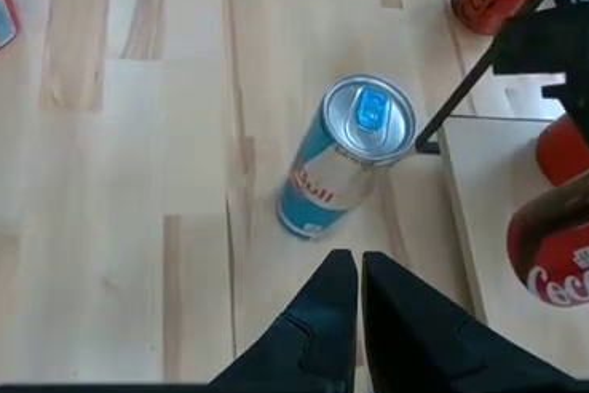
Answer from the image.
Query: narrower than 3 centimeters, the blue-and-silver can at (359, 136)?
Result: No
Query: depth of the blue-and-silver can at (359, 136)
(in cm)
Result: 26.5
